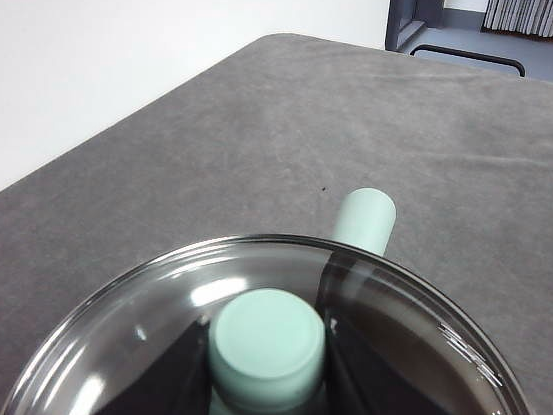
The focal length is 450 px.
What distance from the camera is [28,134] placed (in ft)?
1.575

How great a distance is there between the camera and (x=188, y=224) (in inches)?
16.82

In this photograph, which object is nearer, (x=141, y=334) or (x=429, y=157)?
(x=141, y=334)

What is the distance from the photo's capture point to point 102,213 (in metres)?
0.441

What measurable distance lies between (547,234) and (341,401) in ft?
1.284

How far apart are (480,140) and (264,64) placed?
343mm

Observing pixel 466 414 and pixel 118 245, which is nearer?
pixel 466 414

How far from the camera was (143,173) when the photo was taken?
491 mm

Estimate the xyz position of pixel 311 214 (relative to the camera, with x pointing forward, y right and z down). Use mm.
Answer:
(437, 34, 7)

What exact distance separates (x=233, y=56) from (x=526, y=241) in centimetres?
51.6

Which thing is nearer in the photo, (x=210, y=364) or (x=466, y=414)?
(x=210, y=364)

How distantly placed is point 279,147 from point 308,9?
1.644 feet

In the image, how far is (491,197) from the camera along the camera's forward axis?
17.80 inches

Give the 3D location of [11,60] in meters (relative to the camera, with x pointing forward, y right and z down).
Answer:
(0.440, -0.256, -0.142)

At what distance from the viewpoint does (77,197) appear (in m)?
0.460

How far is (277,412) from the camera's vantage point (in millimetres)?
105

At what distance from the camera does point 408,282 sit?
17.3 cm
